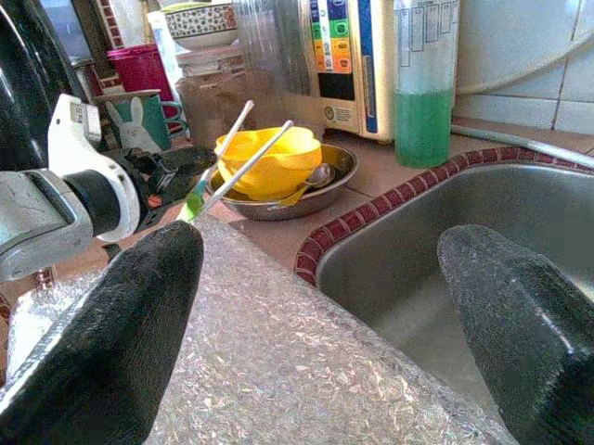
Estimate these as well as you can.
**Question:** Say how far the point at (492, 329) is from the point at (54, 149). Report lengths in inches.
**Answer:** Just about 12.4 in.

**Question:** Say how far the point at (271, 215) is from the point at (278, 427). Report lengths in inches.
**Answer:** Just about 8.4 in.

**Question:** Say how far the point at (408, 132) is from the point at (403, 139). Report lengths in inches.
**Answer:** Just about 0.5 in.

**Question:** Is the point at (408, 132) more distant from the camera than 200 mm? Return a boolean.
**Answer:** True

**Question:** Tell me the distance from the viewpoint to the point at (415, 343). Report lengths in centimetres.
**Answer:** Roughly 40.4 cm.

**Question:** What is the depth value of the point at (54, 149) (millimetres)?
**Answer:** About 284 mm.

